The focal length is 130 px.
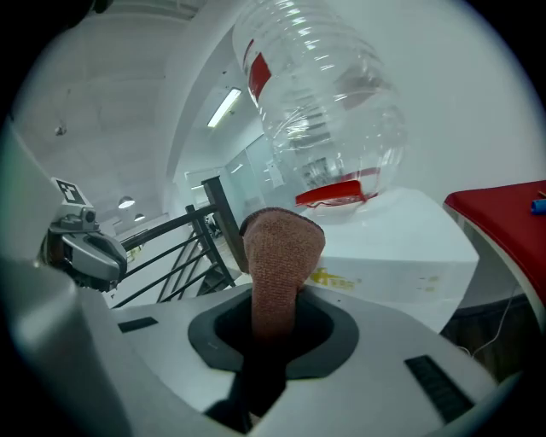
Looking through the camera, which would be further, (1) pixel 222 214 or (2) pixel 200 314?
(1) pixel 222 214

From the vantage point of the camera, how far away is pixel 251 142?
290.2 cm

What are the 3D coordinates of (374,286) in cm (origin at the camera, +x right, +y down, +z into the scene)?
(9.3, 6.4, 9.7)

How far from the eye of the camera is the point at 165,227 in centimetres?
91.8

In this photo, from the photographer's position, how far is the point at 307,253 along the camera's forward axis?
8.1 centimetres

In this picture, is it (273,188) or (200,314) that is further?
(273,188)

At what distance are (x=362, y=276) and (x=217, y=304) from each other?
0.12 metres

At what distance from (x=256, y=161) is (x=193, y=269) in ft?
9.43

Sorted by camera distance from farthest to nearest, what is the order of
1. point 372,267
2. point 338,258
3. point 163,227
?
1. point 163,227
2. point 338,258
3. point 372,267

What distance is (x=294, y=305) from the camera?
0.243 ft

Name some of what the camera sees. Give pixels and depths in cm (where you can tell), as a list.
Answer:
- bottle (321,103)
- cloth (281,256): 7.5 cm
- dispenser (401,247)

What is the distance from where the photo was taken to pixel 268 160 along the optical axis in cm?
296.2

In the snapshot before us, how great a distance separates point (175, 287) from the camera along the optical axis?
5.729ft

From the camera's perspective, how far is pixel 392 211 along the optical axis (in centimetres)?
13.9

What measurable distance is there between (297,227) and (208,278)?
2.44 metres

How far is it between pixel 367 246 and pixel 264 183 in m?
3.36

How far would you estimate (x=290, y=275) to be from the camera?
73 mm

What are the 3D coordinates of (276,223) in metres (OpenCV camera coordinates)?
(0.000, 0.002, 0.084)
